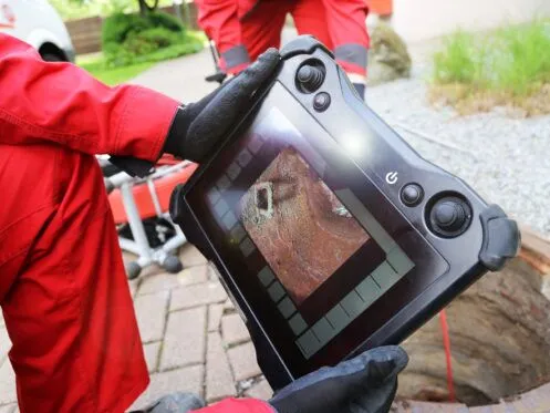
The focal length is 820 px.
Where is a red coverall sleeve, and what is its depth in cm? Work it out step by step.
Location: (238, 406)
Edges: (194, 411), (272, 408)
Apparent span = sqrt((272 - 194)^2 + (411 - 408)^2) = 78 px
Actual span ≈ 9.2 cm
Depth = focal length * actual span / apparent span = 820 * 9.2 / 78 = 96.7 cm
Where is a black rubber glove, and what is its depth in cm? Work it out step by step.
Location: (218, 111)
Edges: (169, 153), (278, 54)
Apparent span = sqrt((278 - 169)^2 + (153 - 54)^2) = 147 px
Actual span ≈ 18.8 cm
Depth = focal length * actual span / apparent span = 820 * 18.8 / 147 = 104.9 cm
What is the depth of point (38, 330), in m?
1.126
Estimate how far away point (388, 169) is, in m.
0.926
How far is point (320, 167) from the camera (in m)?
0.966
